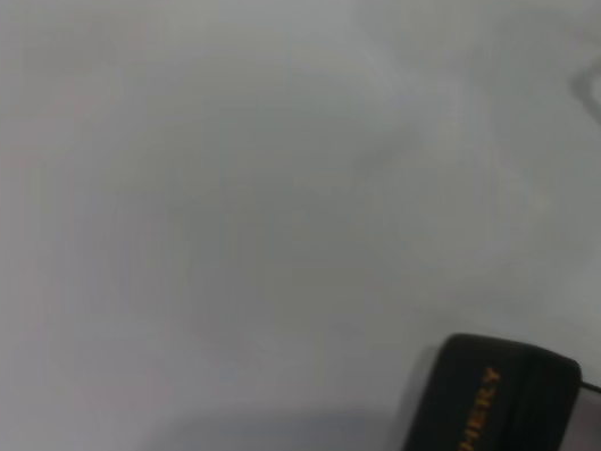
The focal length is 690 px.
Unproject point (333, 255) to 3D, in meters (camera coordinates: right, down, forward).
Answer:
(0.023, 0.021, 0.490)

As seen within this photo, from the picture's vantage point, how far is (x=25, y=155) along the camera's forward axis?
56.8cm

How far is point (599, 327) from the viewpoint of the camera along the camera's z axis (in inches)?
17.59

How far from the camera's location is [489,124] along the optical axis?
1.625 ft

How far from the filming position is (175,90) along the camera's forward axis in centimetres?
55.2

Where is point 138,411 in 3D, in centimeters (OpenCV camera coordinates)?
(-11.5, 13.2, 48.8)

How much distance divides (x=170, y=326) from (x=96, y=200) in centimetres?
12.2

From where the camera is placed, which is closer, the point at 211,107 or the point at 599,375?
the point at 599,375

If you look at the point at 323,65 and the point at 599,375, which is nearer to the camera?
the point at 599,375

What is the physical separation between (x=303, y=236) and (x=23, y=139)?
257 mm

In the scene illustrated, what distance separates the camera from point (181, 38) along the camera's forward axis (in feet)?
1.851

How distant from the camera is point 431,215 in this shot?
485 millimetres

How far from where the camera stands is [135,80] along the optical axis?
0.563 m

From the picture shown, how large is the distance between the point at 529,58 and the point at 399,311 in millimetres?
205

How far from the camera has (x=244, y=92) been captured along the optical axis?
1.767 feet

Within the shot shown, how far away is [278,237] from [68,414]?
197 millimetres

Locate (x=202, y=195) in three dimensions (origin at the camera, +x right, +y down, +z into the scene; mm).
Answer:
(-74, -22, 523)

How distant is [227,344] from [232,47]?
9.27 inches

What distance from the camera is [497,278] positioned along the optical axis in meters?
0.466

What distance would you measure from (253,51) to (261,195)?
12.0 centimetres
